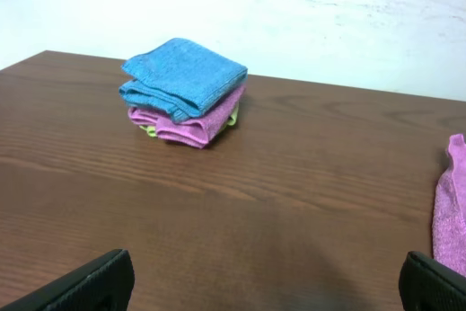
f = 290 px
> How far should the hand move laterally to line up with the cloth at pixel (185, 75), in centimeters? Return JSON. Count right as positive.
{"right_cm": -10.3}
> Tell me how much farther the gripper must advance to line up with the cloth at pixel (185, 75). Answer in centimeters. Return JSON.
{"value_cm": 31.8}
